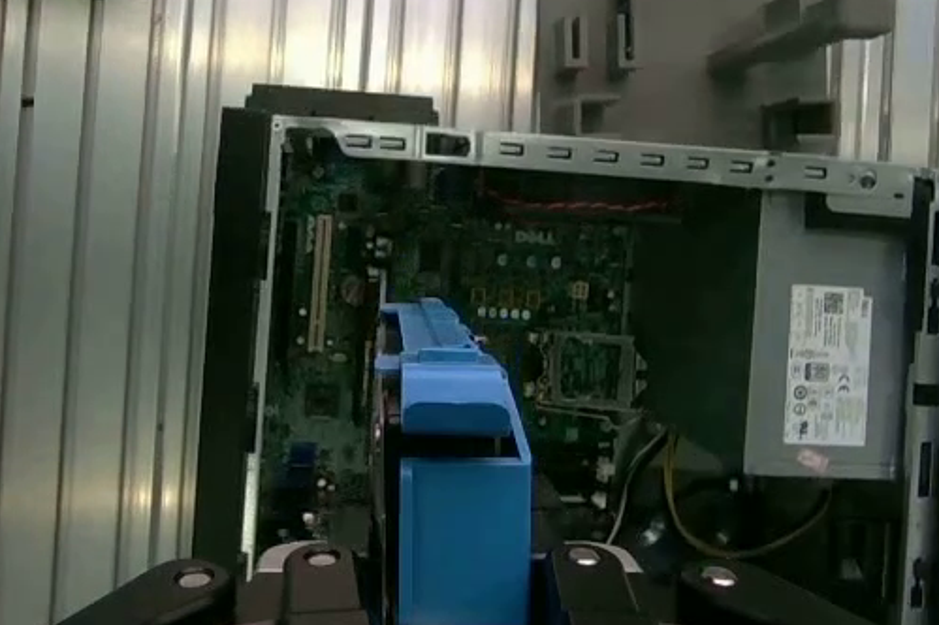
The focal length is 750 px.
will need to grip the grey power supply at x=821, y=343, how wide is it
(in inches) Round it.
6
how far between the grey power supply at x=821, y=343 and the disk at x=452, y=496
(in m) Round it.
0.32
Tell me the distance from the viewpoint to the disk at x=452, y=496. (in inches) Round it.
5
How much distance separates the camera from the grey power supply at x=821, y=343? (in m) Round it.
0.36
